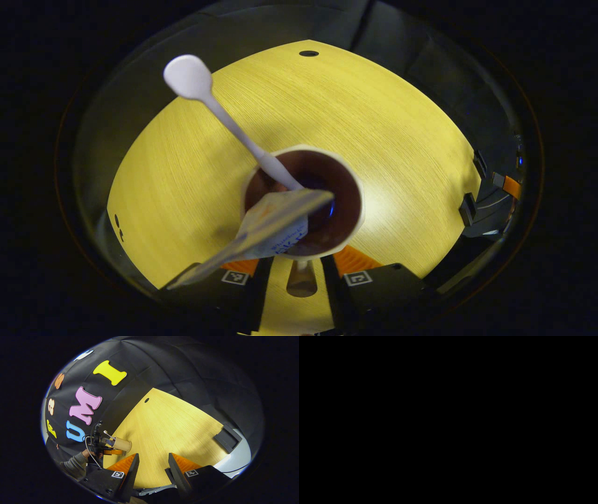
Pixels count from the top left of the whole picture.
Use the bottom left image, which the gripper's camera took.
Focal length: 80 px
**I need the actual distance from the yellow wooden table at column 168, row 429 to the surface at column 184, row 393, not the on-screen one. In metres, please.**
0.596

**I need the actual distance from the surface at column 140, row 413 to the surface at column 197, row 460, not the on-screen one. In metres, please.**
0.509

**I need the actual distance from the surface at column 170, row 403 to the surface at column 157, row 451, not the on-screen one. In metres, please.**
0.276

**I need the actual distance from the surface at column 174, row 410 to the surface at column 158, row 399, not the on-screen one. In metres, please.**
0.205

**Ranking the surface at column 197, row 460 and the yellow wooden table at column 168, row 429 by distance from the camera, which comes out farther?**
yellow wooden table at column 168, row 429

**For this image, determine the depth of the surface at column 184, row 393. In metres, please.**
0.667

